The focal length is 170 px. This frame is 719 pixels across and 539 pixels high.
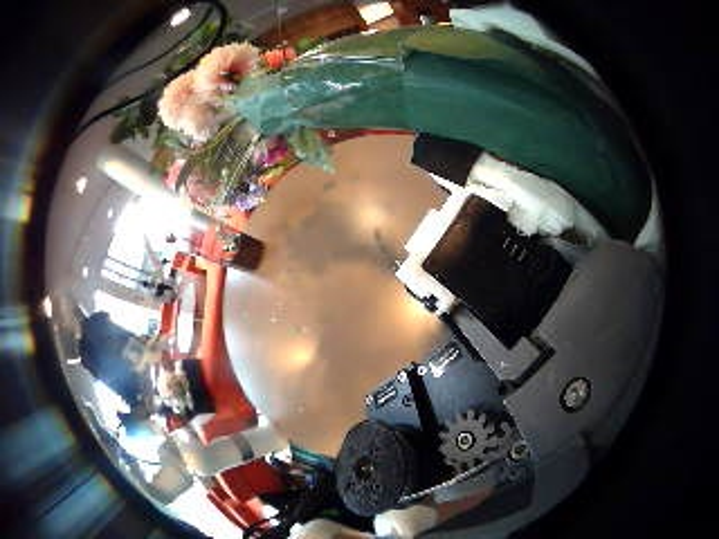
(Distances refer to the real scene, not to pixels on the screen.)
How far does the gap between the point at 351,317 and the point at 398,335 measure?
95mm

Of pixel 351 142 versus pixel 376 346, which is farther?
pixel 351 142

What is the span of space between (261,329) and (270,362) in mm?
95

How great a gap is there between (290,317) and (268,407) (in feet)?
0.867

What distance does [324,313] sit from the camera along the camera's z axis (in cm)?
34.4

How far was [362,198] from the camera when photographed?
1.294ft

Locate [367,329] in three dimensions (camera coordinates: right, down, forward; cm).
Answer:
(2.4, 11.6, 29.7)

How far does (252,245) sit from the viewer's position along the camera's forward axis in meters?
0.481

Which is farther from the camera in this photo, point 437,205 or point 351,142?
point 351,142

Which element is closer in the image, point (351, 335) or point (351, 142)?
point (351, 335)

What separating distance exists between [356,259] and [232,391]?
1253 mm

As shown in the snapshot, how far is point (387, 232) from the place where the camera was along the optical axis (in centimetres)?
33.8

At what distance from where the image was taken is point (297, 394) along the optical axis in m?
0.310

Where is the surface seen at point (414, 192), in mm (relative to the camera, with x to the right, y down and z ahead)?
(130, -158, 337)

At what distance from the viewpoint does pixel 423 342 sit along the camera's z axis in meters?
0.248

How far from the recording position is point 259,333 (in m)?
0.411

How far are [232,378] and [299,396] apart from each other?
947mm

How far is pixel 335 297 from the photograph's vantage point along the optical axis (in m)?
0.345

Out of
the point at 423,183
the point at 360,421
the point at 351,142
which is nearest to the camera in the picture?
the point at 360,421

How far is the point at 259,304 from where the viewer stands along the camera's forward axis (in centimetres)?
44.3

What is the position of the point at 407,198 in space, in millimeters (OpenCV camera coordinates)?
(115, -142, 340)

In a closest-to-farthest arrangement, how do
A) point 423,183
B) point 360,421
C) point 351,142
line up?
point 360,421 < point 423,183 < point 351,142

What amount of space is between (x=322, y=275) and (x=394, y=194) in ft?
0.798
